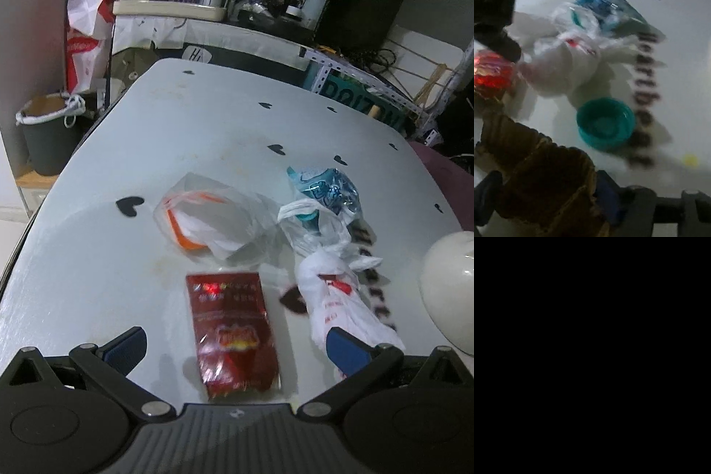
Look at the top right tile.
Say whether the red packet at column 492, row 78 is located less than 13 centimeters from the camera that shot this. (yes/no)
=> no
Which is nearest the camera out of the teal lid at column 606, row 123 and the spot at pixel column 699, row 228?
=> the spot at pixel column 699, row 228
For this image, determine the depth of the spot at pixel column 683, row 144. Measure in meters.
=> about 0.221 meters
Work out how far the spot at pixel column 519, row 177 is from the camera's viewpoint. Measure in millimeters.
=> about 130 millimeters
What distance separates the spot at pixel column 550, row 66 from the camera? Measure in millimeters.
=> about 188 millimeters
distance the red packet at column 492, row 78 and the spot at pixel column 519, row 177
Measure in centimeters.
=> about 14.3 centimeters
